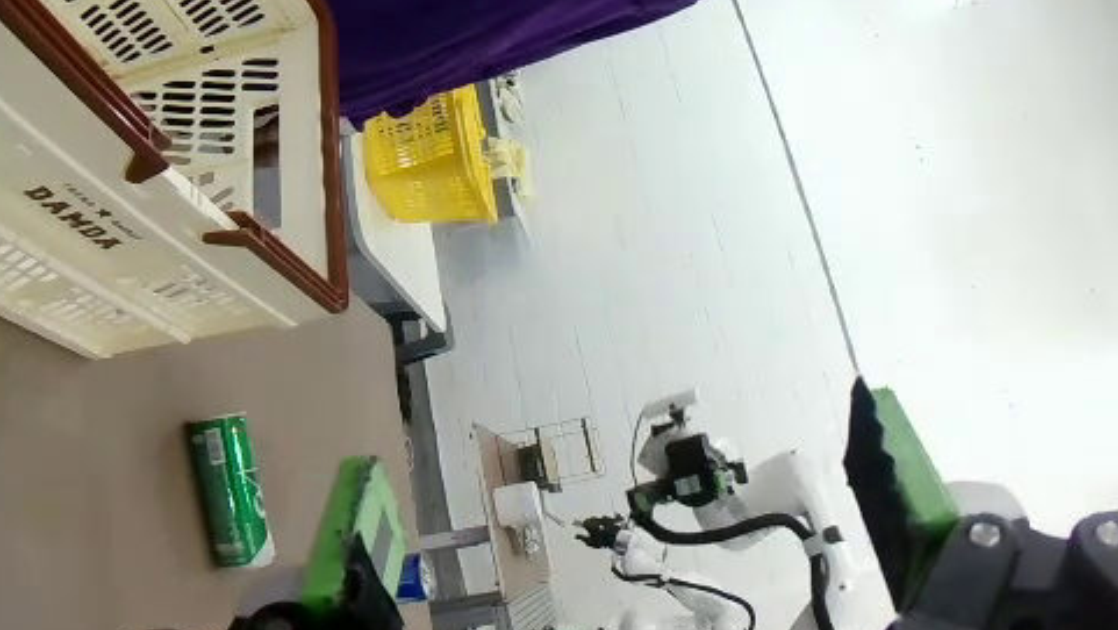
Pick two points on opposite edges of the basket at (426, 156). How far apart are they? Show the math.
Actual size ≈ 20.5 cm
Opposite edges: (369, 173), (483, 154)
Size in the image = sqrt((483 - 369)^2 + (173 - 154)^2) = 116 px
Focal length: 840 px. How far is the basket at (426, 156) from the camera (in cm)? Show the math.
Depth = focal length * actual size / size in the image = 840 * 20.5 / 116 = 148.4 cm
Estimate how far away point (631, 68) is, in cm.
509.3
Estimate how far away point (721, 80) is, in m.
4.95
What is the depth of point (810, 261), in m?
4.50
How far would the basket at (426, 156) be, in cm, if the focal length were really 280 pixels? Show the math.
Depth = focal length * actual size / size in the image = 280 * 20.5 / 116 = 49.5 cm
